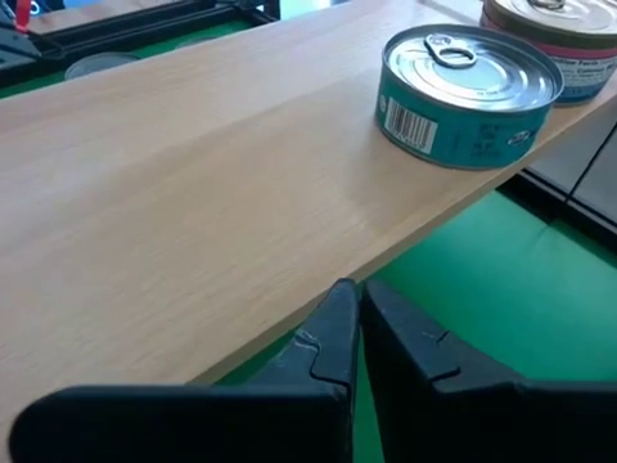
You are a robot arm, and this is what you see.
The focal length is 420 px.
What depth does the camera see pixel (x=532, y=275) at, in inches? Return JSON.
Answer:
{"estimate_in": 13}
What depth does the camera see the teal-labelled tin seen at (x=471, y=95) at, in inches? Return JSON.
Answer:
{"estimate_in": 7}
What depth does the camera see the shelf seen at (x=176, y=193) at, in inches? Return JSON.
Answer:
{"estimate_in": 7}
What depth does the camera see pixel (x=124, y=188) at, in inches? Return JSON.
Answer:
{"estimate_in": 7}
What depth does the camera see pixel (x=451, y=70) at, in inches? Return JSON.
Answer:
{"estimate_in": 8}
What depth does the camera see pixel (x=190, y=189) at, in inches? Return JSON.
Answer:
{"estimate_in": 7}
